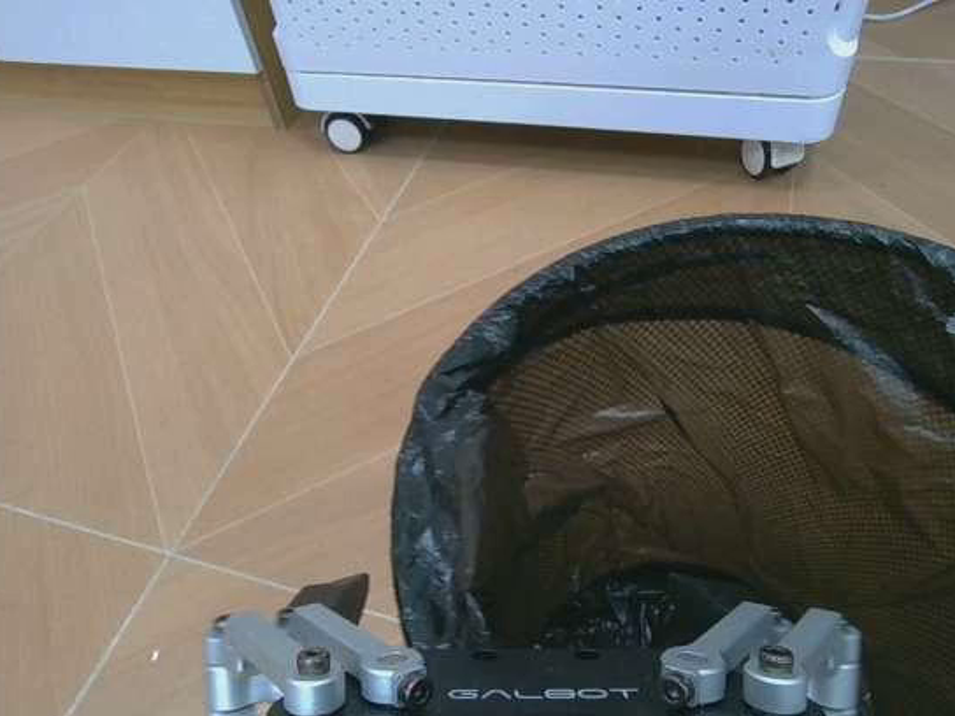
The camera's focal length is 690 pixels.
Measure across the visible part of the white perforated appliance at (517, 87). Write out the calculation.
True size: about 55.1 cm
Endpoints: (294, 87), (845, 87)
Size in the image = 845 - 294 = 551 px
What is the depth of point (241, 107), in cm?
86.5
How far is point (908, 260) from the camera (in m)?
0.241
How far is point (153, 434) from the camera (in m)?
0.582
